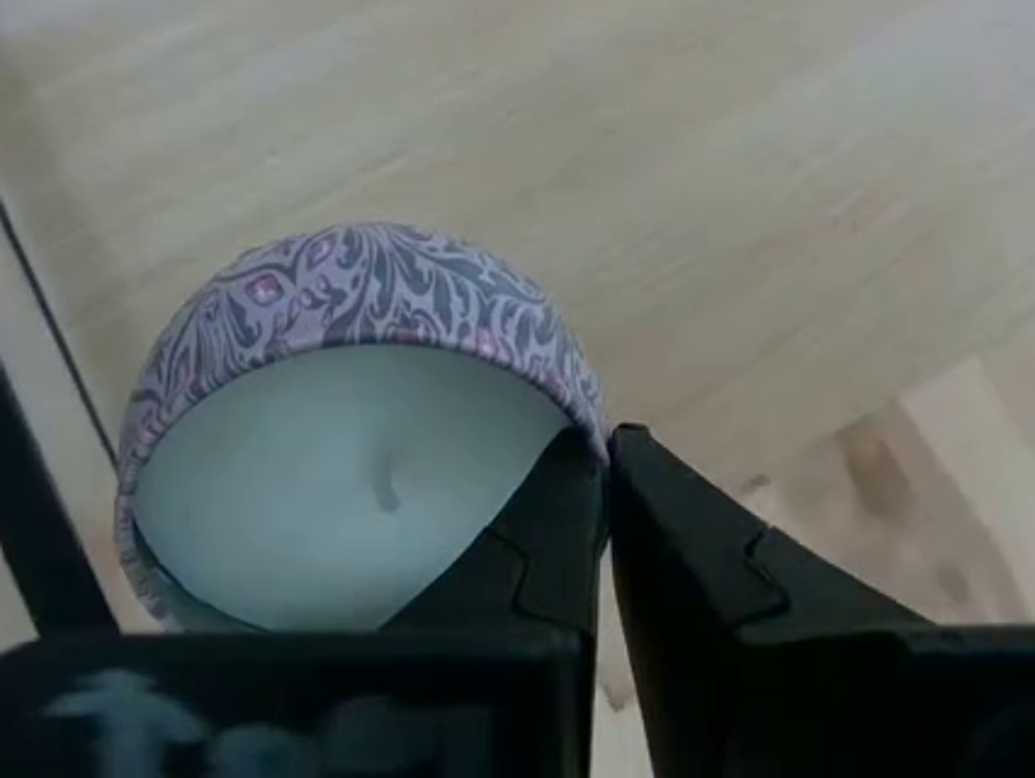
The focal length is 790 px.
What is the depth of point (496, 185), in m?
0.304
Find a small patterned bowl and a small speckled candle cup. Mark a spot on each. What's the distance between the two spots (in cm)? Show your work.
Small patterned bowl: pixel (355, 283), depth ≈ 9.2 cm
Small speckled candle cup: pixel (365, 378), depth ≈ 10.1 cm
Difference across the image ≈ 1.2 cm
Depth difference = 10.1 - 9.2 = 0.9 cm
Total distance = sqrt(difference across the image^2 + depth difference^2) = sqrt(1.2^2 + 0.9^2) = 1.5 cm
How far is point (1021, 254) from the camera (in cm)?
29.0
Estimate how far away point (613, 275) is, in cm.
29.8
